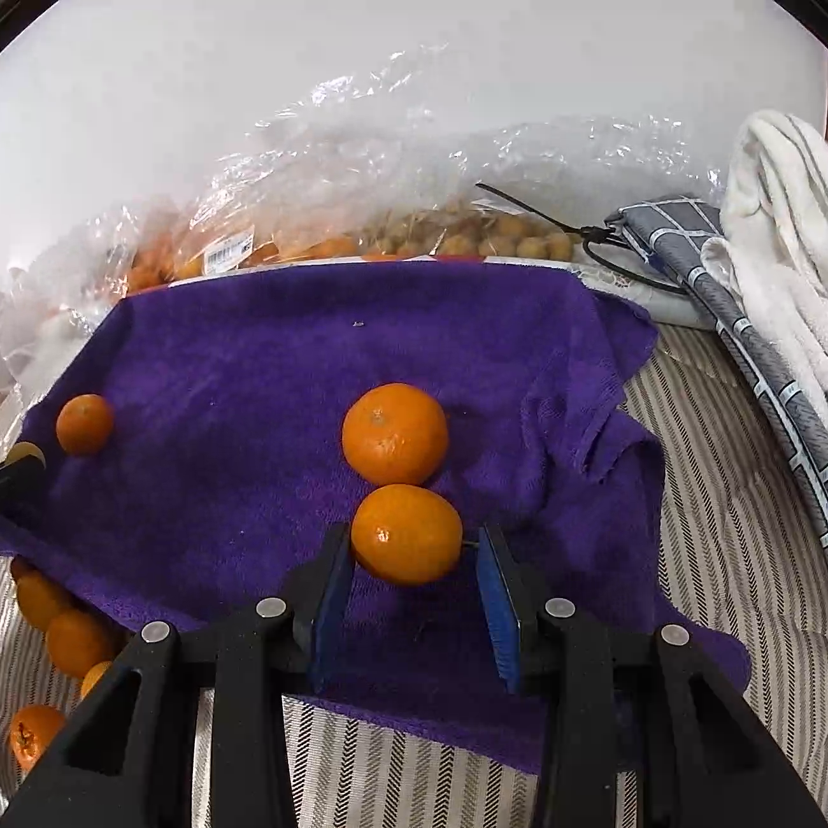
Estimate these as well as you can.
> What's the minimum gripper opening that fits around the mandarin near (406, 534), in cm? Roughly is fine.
~3 cm.
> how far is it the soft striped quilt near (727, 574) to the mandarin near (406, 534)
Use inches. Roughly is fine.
~5 in.
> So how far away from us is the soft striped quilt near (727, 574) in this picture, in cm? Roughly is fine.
~12 cm.
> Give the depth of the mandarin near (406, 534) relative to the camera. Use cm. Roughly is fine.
~10 cm.
